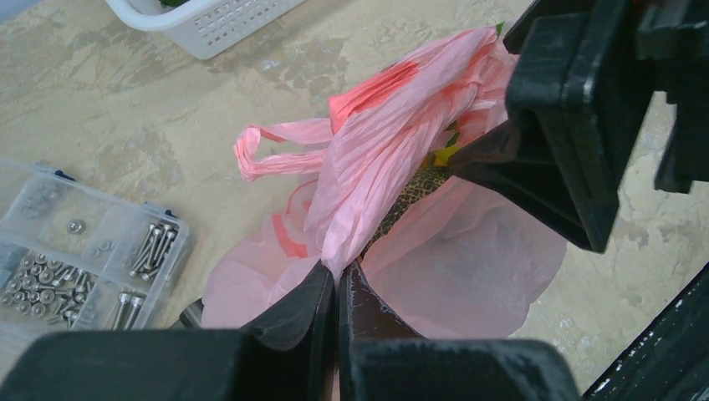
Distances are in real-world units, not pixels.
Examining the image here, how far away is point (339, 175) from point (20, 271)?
0.385 m

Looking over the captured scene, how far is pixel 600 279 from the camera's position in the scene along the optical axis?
35.3cm

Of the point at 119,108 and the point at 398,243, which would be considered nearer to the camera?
the point at 398,243

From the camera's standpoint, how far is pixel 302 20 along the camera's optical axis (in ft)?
1.386

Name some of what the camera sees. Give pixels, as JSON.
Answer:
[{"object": "rough dull-green melon", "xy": [411, 195]}]

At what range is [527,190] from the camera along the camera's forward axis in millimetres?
156

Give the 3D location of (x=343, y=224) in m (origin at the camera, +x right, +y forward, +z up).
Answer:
(-0.006, 0.128, -0.007)

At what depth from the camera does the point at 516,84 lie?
0.082 metres

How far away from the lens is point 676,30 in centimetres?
7.3

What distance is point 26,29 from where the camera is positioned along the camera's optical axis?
0.413 meters

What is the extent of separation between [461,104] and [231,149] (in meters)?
0.284

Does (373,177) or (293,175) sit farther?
(293,175)

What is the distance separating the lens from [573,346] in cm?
33.7

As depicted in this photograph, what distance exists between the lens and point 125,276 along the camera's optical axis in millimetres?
331

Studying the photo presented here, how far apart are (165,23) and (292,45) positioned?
0.148 metres

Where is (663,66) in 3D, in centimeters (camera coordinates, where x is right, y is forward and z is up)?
(8.3, 9.7, 3.8)

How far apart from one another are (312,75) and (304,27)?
0.066 metres

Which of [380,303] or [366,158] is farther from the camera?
[366,158]
